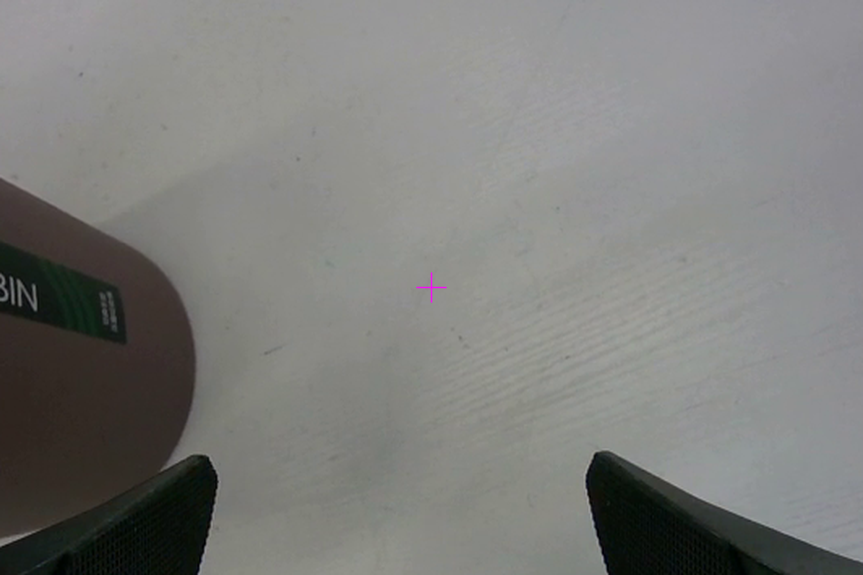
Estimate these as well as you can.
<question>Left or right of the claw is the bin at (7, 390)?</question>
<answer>left</answer>
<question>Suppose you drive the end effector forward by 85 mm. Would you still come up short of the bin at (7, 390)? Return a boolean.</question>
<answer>false</answer>
